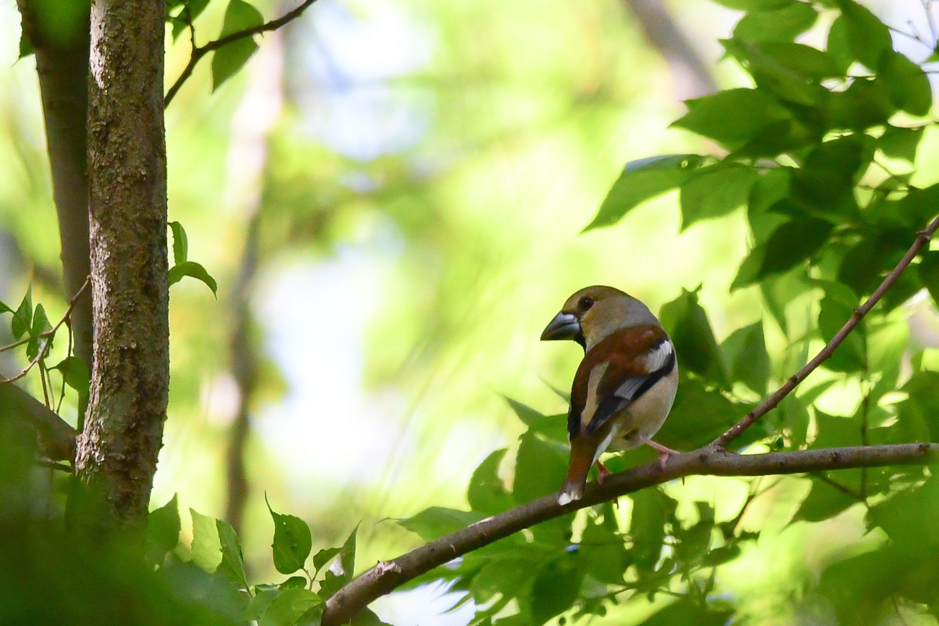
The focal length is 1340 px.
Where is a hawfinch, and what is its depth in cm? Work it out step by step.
Pixel: (614, 380)
Endpoints: (601, 479), (618, 289)
Apparent size = sqrt((618 - 601)^2 + (479 - 289)^2) = 191 px
Actual size ≈ 14.5 cm
Distance = focal length * actual size / apparent size = 1340 * 14.5 / 191 = 101.7 cm
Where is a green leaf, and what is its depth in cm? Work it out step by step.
Pixel: (643, 184)
Endpoints: (584, 228), (696, 154)
Apparent size = sqrt((696 - 584)^2 + (228 - 154)^2) = 134 px
Actual size ≈ 8.8 cm
Distance = focal length * actual size / apparent size = 1340 * 8.8 / 134 = 88.0 cm
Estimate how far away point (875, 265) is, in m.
0.866
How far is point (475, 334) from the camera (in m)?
1.380
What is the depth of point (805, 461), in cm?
74.9
